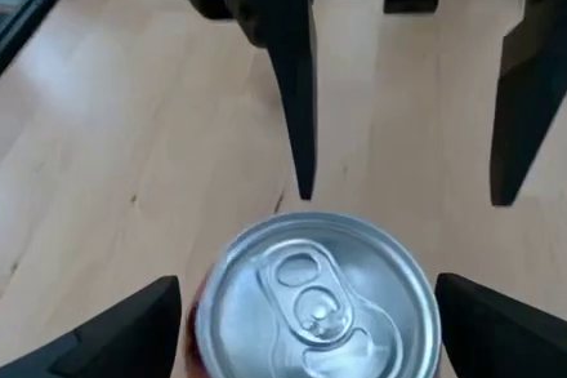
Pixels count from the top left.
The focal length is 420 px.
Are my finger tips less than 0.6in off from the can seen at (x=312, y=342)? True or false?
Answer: false
